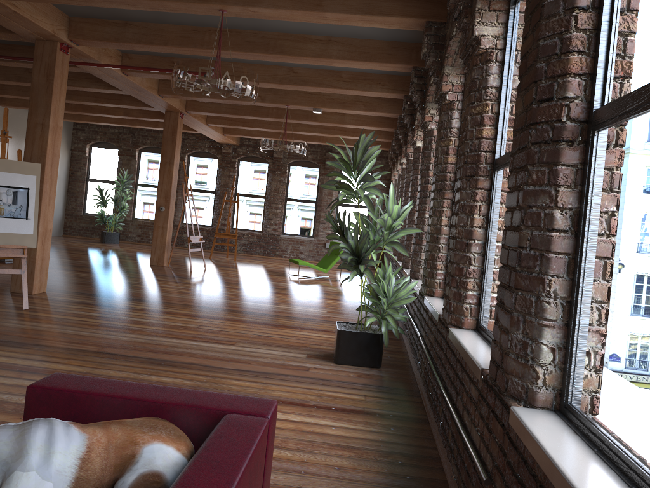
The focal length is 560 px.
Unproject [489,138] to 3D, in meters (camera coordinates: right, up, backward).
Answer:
(1.00, 0.48, -3.42)

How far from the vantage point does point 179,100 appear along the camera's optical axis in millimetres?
10809

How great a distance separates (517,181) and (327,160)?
1350 centimetres

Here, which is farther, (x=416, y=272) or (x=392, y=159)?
(x=392, y=159)

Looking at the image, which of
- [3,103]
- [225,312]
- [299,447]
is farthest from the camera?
[3,103]

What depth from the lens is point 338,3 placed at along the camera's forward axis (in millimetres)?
5080

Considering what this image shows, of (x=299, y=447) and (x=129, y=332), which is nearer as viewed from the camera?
(x=299, y=447)

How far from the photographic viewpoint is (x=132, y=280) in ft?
29.0

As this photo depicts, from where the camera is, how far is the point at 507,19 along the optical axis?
11.2ft

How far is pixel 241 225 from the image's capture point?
16150 mm

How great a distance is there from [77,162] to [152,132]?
7.96 ft

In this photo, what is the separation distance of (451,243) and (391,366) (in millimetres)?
1822

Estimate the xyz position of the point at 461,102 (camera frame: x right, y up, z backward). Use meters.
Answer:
(1.18, 1.00, -4.88)

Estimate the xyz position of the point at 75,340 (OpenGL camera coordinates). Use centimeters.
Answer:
(-218, -107, -491)

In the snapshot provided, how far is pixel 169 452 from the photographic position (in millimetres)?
1632

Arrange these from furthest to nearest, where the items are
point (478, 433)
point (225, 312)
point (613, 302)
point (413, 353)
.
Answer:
point (225, 312) → point (413, 353) → point (478, 433) → point (613, 302)

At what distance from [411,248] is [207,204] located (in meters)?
9.61

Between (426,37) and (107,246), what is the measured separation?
11745mm

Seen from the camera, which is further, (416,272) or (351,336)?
(416,272)

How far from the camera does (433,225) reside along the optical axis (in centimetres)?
500

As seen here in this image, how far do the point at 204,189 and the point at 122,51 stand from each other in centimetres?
830

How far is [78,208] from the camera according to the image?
1638cm

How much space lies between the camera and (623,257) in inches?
63.4
